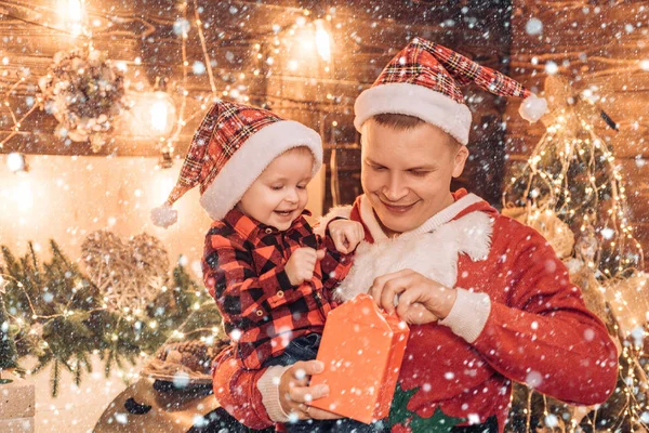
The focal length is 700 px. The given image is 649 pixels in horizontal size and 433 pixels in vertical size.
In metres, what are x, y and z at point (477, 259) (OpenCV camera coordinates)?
(0.30, 0.08, 1.38)

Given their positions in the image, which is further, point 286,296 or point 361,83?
point 361,83

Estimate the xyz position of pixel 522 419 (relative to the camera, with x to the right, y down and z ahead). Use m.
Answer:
(0.77, 0.78, 2.69)

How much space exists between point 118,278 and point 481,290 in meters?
1.51

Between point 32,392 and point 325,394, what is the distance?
4.06 feet

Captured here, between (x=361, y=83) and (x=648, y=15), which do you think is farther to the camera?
(x=361, y=83)

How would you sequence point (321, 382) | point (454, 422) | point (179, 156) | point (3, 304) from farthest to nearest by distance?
point (179, 156)
point (3, 304)
point (454, 422)
point (321, 382)

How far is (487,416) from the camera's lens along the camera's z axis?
4.54 feet

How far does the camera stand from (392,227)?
147 cm

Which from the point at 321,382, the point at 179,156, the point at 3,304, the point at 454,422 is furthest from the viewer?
the point at 179,156

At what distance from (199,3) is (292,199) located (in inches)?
65.9

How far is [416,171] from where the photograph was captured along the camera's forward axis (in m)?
1.38

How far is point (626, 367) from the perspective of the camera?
8.27 ft

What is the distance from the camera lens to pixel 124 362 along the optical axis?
248 centimetres

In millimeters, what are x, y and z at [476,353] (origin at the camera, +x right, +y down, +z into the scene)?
(298, 268, 1368)

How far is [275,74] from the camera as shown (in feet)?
9.60

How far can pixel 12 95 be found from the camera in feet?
8.18

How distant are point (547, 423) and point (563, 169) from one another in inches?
37.7

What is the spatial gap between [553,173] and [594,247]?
0.30m

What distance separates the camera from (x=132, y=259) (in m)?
2.51

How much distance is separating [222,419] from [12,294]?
0.89m

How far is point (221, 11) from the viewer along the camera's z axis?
2826mm

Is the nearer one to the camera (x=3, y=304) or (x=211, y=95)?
(x=3, y=304)
